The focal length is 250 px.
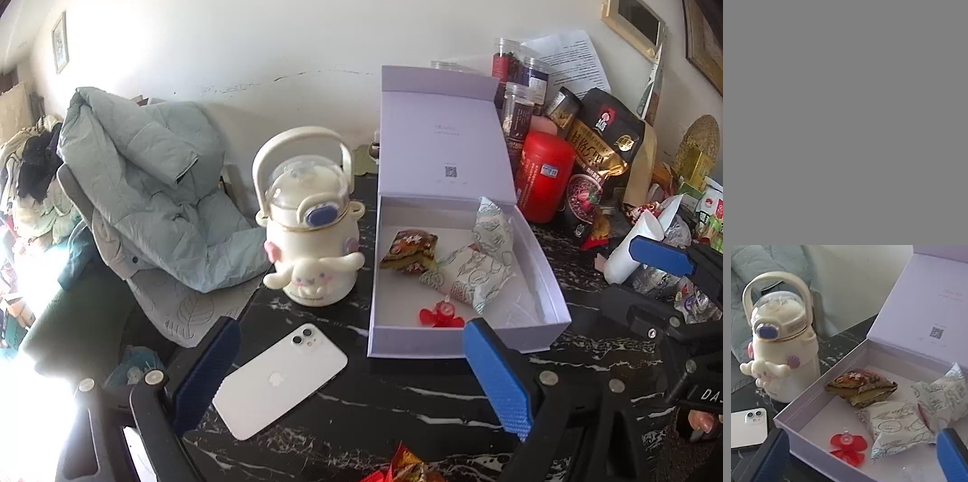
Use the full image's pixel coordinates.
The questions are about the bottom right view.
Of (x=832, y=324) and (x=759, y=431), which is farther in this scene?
(x=832, y=324)

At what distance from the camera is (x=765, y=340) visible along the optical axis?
326 millimetres

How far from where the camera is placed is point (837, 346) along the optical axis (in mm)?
533

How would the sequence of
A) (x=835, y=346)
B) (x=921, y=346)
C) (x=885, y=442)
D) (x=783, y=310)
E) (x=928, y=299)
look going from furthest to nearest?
(x=835, y=346) → (x=928, y=299) → (x=921, y=346) → (x=783, y=310) → (x=885, y=442)

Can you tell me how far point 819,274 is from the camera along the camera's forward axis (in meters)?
0.978

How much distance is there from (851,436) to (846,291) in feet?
2.305

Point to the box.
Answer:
(946,310)

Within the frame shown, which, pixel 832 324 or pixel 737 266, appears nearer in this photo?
pixel 737 266

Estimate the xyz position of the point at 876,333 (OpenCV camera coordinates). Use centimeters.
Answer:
(4.7, -5.3, 43.8)

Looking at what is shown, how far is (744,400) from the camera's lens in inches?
16.15

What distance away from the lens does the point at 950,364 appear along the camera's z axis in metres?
0.370

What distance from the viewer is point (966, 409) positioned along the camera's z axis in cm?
32.1

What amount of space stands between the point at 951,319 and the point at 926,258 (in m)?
0.165

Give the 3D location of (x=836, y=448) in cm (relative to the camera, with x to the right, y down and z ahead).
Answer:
(-1.9, 11.4, 32.6)

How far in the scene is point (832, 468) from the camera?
0.894 feet

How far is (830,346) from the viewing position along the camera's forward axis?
53.7 centimetres

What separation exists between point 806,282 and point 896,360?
2.168 feet

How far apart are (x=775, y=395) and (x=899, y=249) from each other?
54.3 cm
